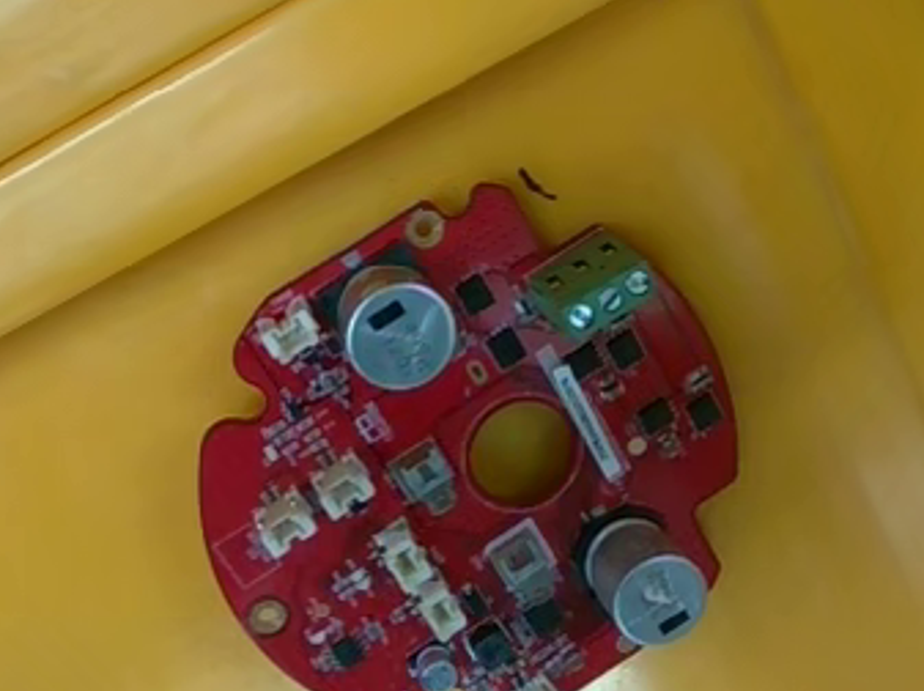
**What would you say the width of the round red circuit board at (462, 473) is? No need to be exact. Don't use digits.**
four inches

